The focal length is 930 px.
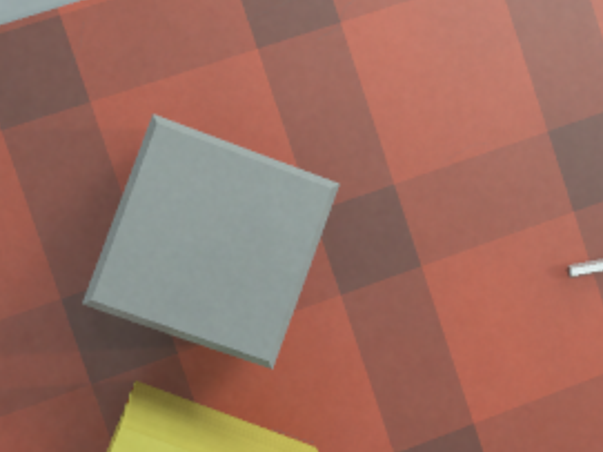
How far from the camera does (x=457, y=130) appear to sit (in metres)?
0.217

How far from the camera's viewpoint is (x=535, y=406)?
0.723ft

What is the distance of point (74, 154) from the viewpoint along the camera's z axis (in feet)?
0.679

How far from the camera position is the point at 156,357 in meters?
0.210

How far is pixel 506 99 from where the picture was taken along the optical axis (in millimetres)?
218

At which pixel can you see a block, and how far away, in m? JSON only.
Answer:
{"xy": [210, 243], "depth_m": 0.173}

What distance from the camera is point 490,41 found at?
8.55 inches

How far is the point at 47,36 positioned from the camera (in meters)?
0.206
